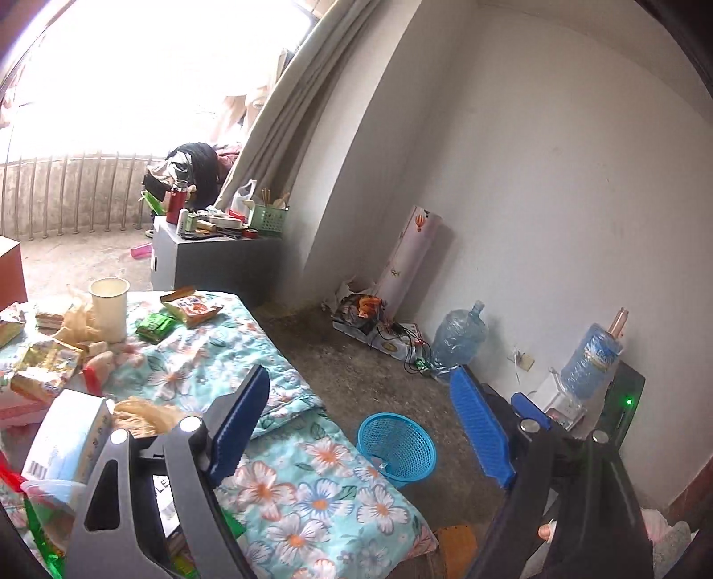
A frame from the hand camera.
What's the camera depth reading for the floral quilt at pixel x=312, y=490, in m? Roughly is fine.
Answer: Somewhere near 0.3m.
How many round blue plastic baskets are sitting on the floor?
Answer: Just one
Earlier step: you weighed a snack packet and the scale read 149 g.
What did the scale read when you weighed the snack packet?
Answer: 149 g
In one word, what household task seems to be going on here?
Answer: Tidying
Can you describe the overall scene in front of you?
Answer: I'm in a room with plain pale walls, a bare floor and a bright opening with a long curtain beside it. In front of me is a surface covered with a floral cloth, with a paper cup, packets and other items cluttered on it. Beyond it are a blue basket on the floor, large clear blue water bottles near the wall and a grey cabinet with items on top.
